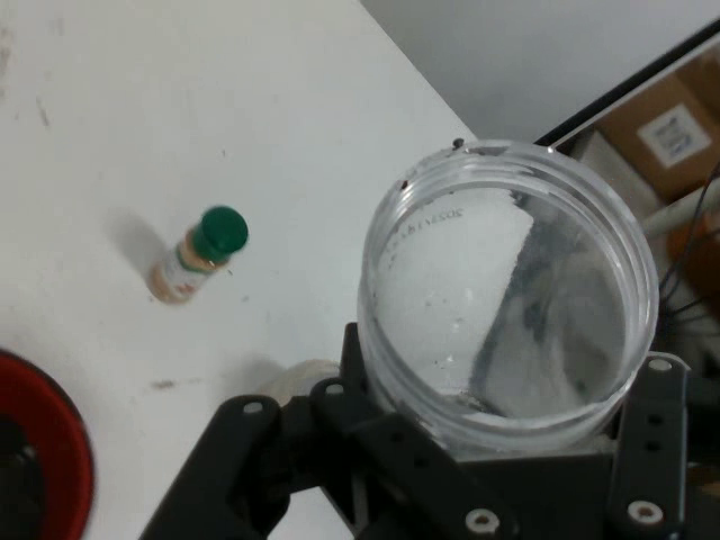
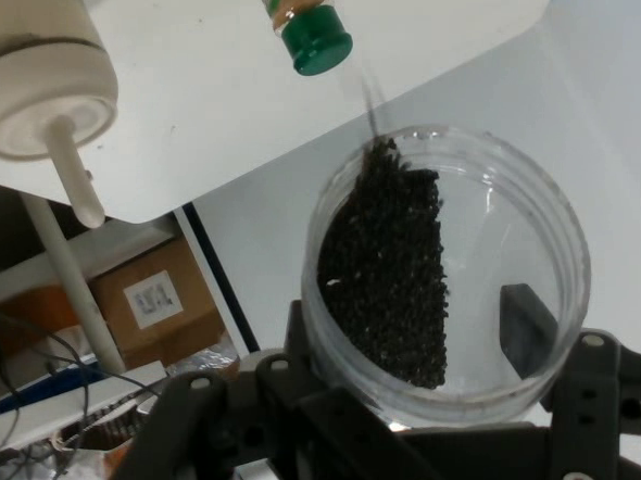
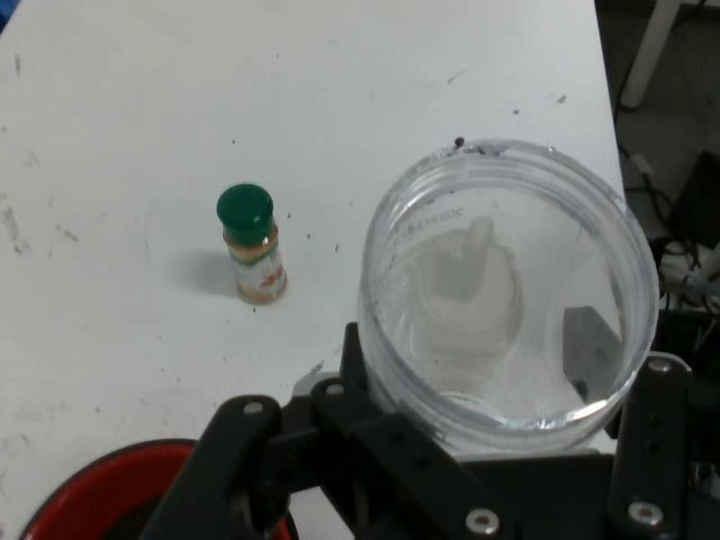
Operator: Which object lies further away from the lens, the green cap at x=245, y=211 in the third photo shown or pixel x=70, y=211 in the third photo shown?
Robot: Pixel x=70, y=211 in the third photo shown sits farther back.
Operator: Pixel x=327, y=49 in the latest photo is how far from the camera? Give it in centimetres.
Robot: Approximately 66.9 cm.
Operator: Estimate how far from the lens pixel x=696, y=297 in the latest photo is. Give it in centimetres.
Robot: Pixel x=696, y=297 in the latest photo sits about 110.9 cm away.
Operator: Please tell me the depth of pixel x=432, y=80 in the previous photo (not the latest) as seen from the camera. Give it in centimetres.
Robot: Depth: 111.0 cm.
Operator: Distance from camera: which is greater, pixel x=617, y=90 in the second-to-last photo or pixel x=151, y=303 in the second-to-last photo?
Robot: Probably pixel x=151, y=303 in the second-to-last photo.
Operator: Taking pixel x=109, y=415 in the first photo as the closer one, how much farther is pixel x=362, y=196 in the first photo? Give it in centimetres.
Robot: 25.8 cm.
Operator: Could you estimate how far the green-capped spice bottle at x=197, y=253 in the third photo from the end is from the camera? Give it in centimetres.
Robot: 48.4 cm.
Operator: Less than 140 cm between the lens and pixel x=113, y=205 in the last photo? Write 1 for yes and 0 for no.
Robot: 1
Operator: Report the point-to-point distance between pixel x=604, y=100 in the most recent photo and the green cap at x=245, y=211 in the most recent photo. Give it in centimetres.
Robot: Around 37.6 cm.
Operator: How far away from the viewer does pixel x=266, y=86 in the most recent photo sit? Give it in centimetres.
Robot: It's about 64.0 cm away.
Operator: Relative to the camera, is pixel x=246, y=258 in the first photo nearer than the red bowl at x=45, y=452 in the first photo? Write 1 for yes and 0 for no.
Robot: 0
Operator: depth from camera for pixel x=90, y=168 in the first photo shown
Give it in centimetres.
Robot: 55.0 cm.
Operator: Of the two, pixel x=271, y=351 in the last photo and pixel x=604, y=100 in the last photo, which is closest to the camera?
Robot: Pixel x=271, y=351 in the last photo is closest.
